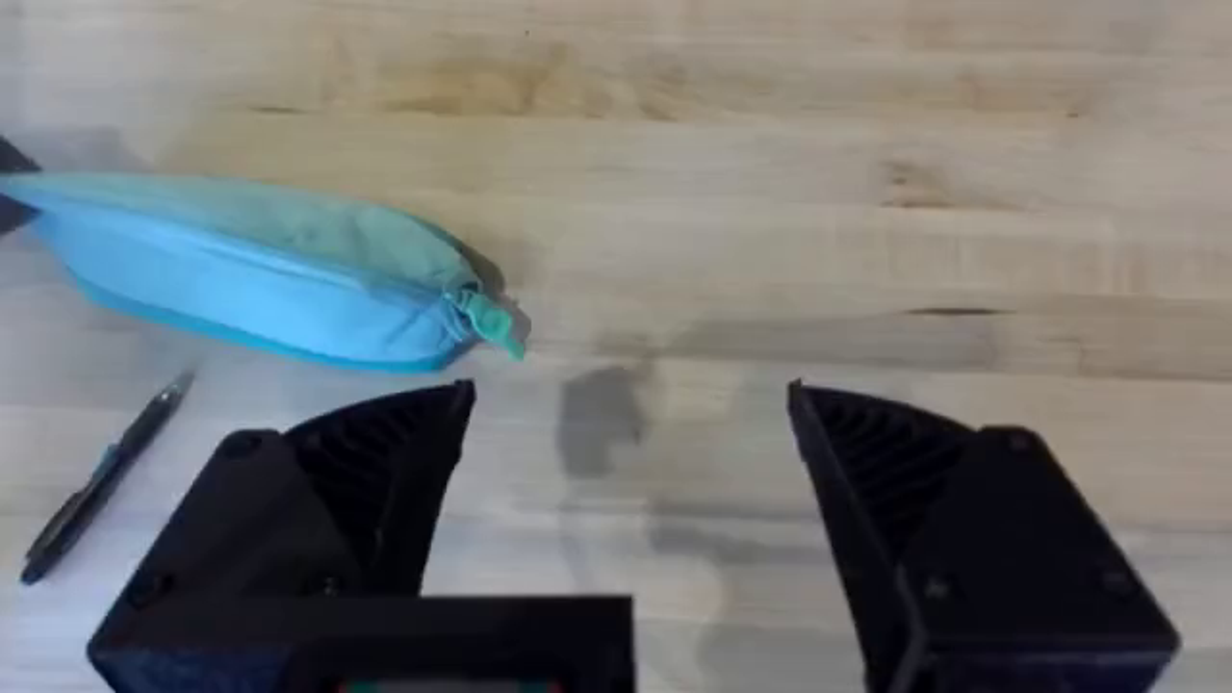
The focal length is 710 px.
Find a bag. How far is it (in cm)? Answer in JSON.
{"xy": [253, 272], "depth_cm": 32.0}
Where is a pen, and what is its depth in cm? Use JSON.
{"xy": [102, 478], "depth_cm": 39.7}
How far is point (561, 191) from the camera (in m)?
0.404
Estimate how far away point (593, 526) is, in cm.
39.3
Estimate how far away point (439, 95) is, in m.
0.411
